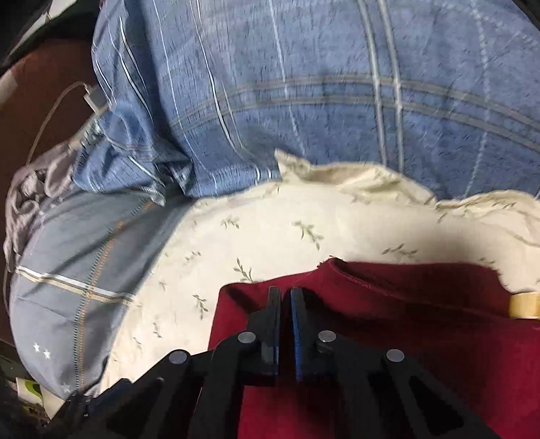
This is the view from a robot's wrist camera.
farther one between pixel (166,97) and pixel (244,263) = Pixel (166,97)
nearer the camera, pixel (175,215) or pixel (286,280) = Pixel (286,280)
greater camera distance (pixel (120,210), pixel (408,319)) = Pixel (120,210)
